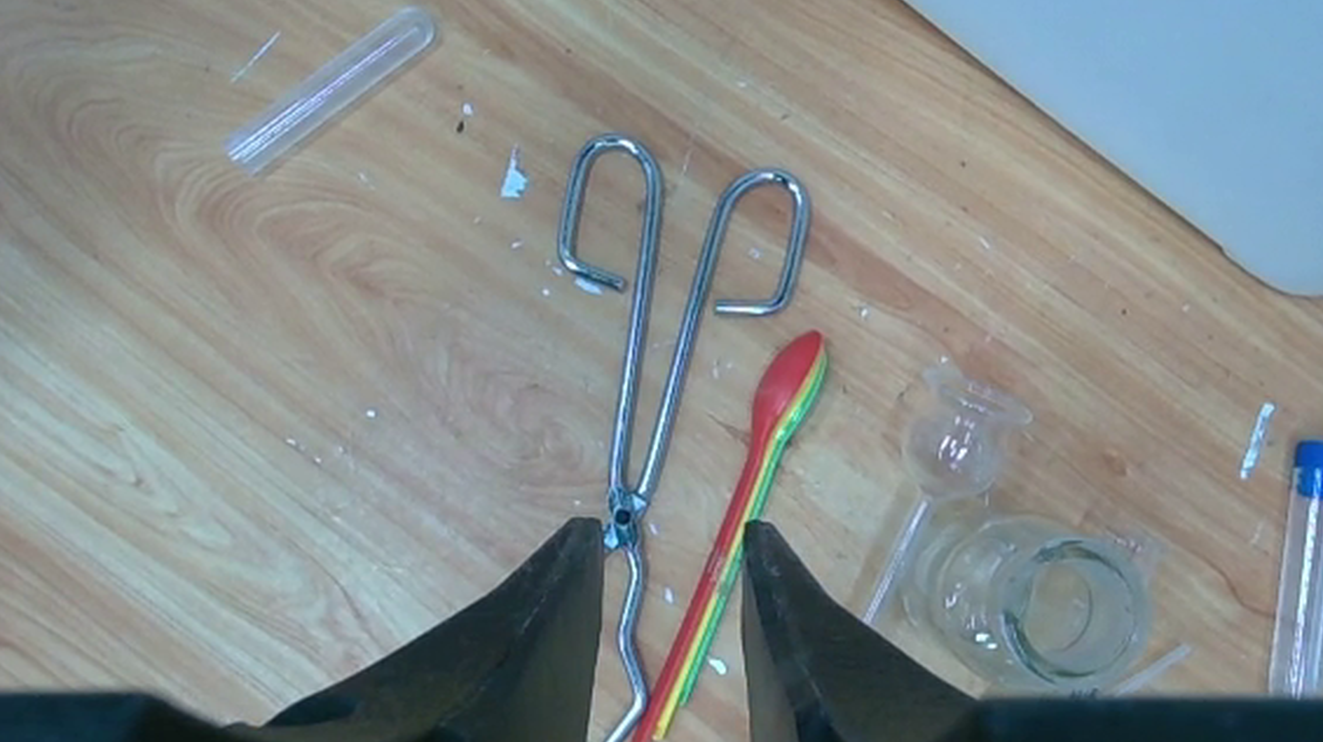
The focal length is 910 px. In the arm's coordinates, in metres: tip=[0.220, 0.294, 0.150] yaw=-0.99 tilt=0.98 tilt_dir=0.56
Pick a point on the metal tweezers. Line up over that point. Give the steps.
Metal tweezers: pixel (631, 499)
Spot straight below the gripper: (675, 536)
Gap right in the picture ≈ -0.013 m
Gap up in the picture ≈ 0.011 m
Picture right, in the arm's axes = (cos(yaw), sin(yaw)) = (cos(-0.99), sin(-0.99)) = (0.549, -0.836)
Picture up, in the arm's axes = (-sin(yaw), cos(yaw)) = (0.836, 0.549)
Move = gap right · picture right + gap up · picture up = -0.013 · (0.549, -0.836) + 0.011 · (0.836, 0.549) = (0.002, 0.017) m
Target = tip + move = (0.220, 0.294) + (0.002, 0.017) = (0.222, 0.311) m
Length of the move = √(0.002² + 0.017²) = 0.017 m
Lined up to begin with (within 0.02 m)? 0.017 < 0.02, so yes
